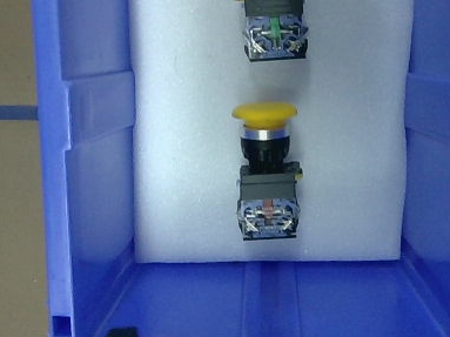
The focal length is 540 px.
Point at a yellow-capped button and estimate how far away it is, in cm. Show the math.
Position in the image: (260, 114)
Edges: (233, 116), (294, 116)
Span in pixels = 294 - 233 = 61 px
Real span ≈ 3.4 cm
Depth = focal length × real span / span in pixels = 540 × 3.4 / 61 = 30.1 cm
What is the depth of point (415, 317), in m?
0.278
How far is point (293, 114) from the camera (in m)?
0.300
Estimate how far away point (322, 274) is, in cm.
32.1
